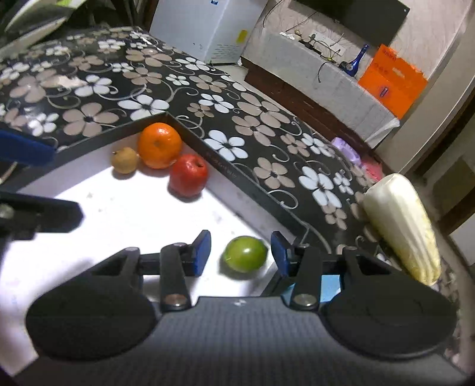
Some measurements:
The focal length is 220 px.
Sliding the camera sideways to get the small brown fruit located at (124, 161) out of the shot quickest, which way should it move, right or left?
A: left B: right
B: right

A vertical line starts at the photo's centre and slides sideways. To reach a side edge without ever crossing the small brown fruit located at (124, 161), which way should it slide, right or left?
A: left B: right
B: right

